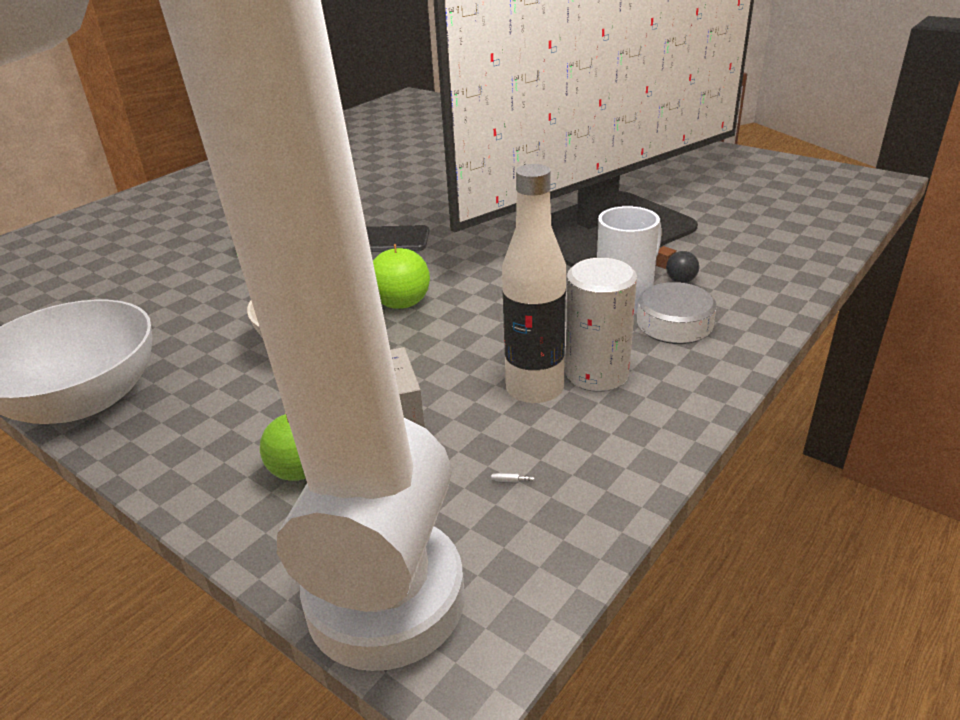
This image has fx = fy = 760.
measured depth of pixel (x=69, y=197) - 114.7 inches
pixel (x=249, y=630) vs the bowl near (x=70, y=359) farther - Pixel (x=249, y=630)
straight-line distance the bowl near (x=70, y=359) to the monitor near (x=582, y=101) - 26.4 inches
